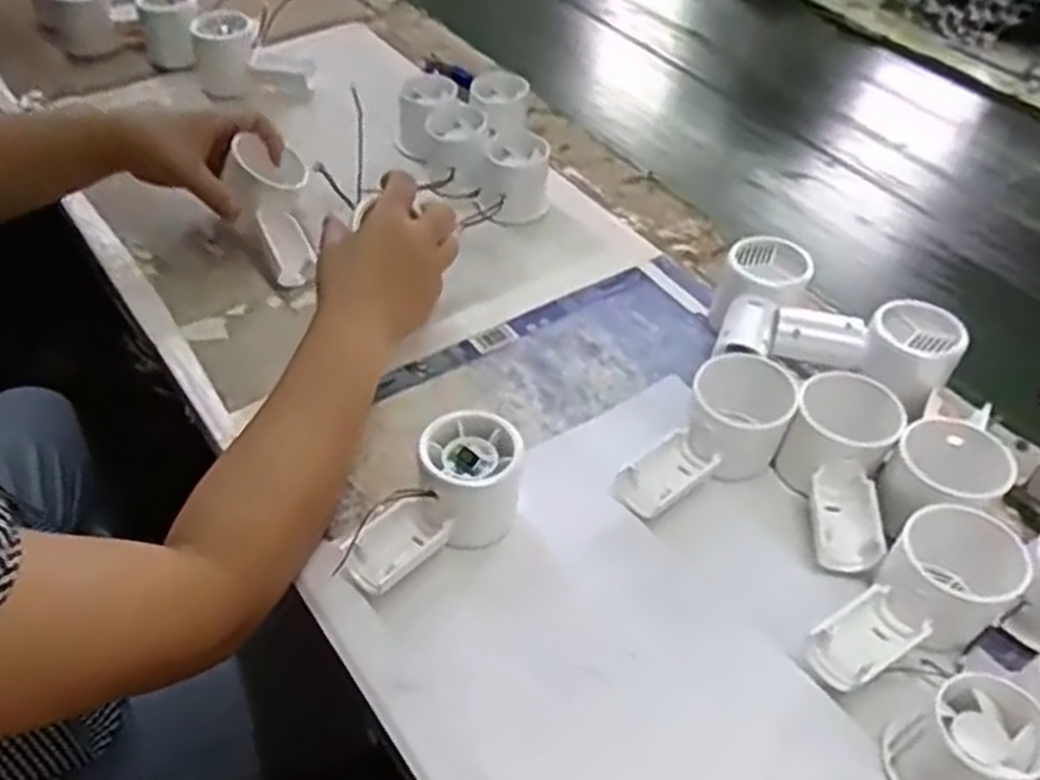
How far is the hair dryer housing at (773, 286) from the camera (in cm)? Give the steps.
Endpoints: (761, 235), (761, 352)
Physical size ≈ 8.1 cm
Size in the image = 352 - 235 = 117 px
Focal length ≈ 870 px
Distance from the camera = focal length * physical size / size in the image = 870 * 8.1 / 117 = 60.2 cm
